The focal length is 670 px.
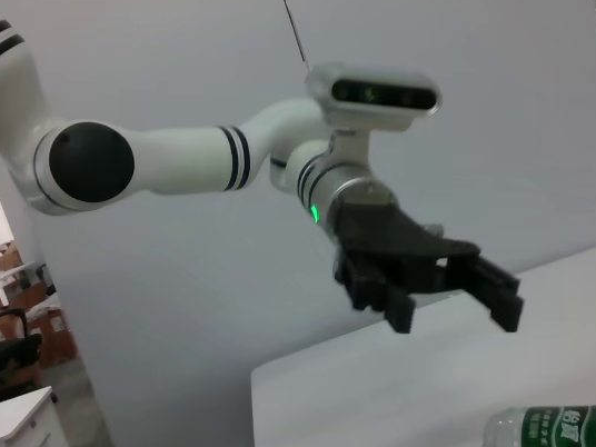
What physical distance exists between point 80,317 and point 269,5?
0.489m

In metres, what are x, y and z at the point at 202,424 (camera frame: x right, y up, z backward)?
(-0.132, -0.279, -0.950)

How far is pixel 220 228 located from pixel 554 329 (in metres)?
0.444

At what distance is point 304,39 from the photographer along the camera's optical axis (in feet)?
2.946

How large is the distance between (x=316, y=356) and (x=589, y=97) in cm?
51.9

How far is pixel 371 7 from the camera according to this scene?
897 millimetres

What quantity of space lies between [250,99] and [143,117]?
14.3 centimetres

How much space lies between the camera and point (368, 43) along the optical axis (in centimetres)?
90.3

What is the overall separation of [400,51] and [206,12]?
26.4 cm

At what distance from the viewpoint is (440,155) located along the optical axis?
92.9cm

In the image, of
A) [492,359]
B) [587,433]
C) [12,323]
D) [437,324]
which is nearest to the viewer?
[587,433]

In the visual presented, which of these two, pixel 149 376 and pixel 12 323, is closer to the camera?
pixel 149 376

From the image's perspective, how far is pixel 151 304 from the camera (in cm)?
92.8

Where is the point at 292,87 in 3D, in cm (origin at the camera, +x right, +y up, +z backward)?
(-0.7, 18.4, -90.5)

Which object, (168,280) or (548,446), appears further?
(168,280)

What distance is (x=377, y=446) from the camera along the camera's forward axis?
590mm

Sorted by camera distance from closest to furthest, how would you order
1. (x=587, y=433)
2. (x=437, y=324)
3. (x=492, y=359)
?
(x=587, y=433), (x=492, y=359), (x=437, y=324)

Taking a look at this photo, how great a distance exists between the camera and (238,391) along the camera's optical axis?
94.7cm

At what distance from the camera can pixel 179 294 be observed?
928mm

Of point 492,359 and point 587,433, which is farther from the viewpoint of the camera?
point 492,359

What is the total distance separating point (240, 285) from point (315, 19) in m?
0.374

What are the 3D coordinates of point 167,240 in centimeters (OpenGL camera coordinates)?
(-17.7, -2.3, -92.0)

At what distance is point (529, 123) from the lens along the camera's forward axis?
930 mm
